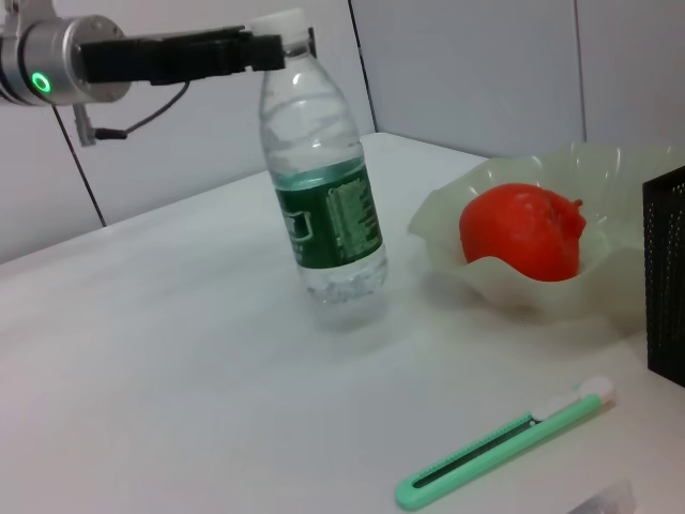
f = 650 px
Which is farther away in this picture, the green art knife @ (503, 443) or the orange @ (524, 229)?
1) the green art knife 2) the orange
2)

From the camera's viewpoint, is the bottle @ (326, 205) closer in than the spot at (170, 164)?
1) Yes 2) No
1)

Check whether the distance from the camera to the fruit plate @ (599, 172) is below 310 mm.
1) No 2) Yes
1)

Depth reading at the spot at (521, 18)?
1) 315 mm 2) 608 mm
2)

